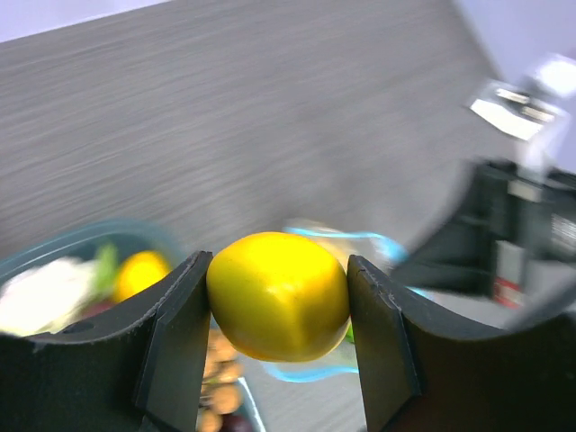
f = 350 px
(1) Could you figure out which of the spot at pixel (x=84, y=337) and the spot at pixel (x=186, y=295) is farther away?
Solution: the spot at pixel (x=186, y=295)
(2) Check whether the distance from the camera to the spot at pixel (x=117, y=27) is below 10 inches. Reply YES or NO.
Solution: NO
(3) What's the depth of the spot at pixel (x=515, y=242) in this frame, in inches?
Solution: 9.6 inches
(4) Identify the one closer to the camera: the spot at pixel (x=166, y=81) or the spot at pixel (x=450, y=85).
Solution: the spot at pixel (x=166, y=81)
